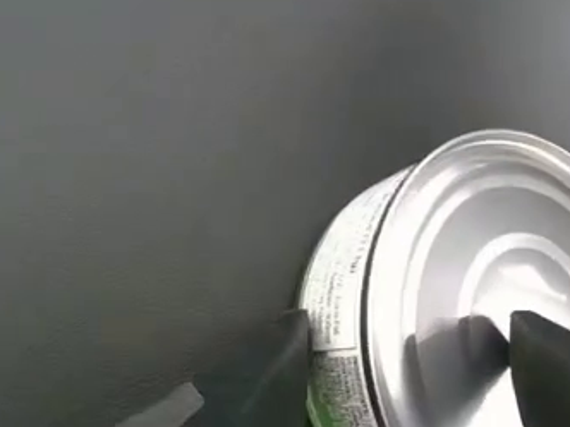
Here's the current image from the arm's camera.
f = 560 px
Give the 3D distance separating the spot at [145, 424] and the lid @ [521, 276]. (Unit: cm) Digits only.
7.9
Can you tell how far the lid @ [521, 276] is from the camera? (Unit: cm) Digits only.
10.9
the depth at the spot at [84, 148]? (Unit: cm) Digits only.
11.3
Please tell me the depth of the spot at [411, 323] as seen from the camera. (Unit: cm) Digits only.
9.6
